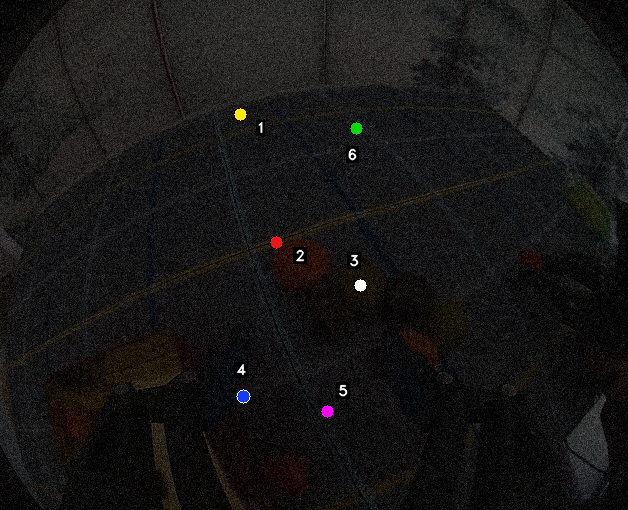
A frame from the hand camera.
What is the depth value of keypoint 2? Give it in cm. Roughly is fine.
Close to 20 centimetres.
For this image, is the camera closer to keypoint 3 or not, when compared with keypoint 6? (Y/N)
Y
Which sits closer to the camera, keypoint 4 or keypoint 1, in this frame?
Keypoint 4, by the look of it.
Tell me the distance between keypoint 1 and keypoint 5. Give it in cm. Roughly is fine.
They're about 42 centimetres apart.
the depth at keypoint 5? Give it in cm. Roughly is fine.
Its depth is about 14 centimetres.
